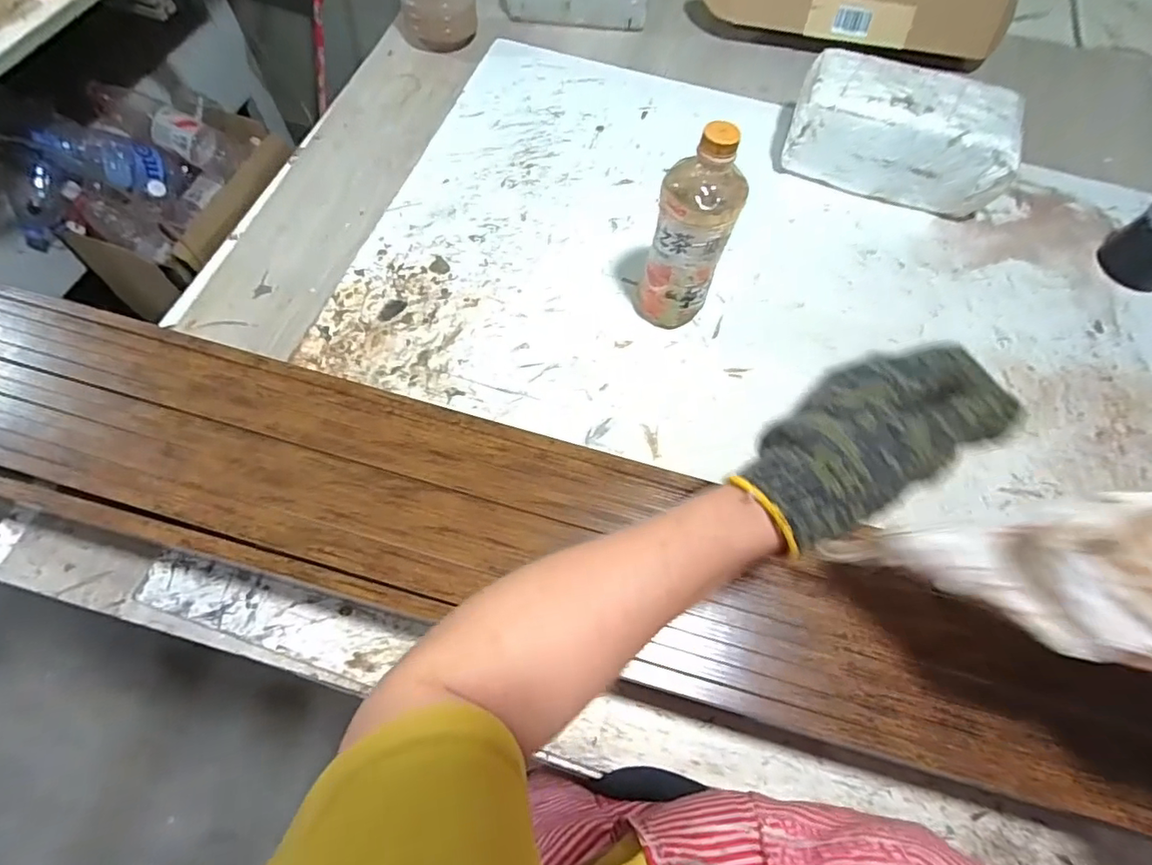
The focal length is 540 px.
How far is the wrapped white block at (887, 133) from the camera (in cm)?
64.0
